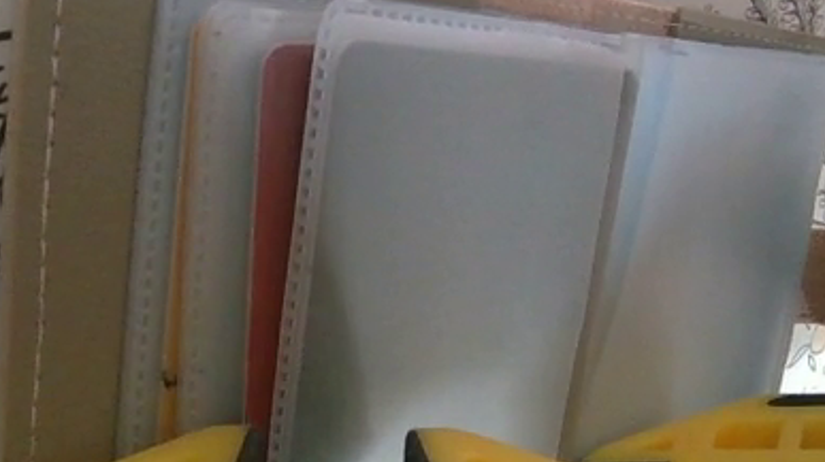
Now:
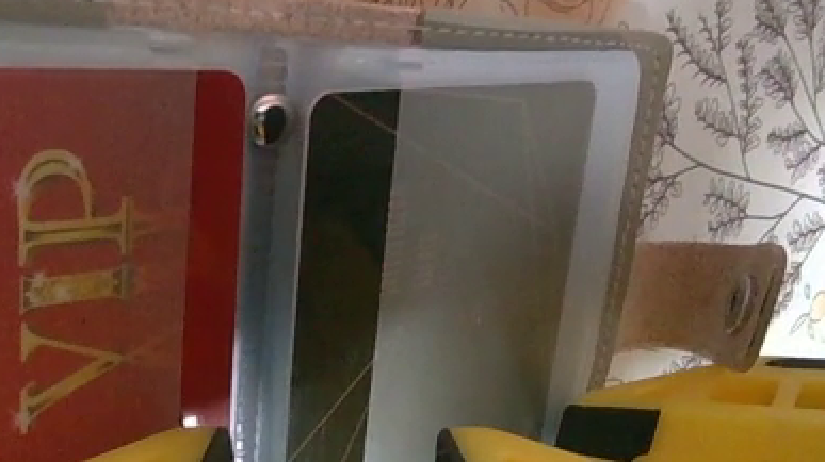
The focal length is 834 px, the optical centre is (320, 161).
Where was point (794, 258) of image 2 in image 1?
hidden
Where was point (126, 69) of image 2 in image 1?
moved
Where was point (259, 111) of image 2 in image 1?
moved
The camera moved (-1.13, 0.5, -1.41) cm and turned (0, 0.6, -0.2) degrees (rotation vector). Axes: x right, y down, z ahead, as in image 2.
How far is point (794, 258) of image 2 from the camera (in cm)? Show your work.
In image 1: hidden, so can't triangulate
Depth by eye ~ 20.2 cm
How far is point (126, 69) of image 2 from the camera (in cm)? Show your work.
In image 1: it moved, so can't triangulate
Depth by eye ~ 8.4 cm
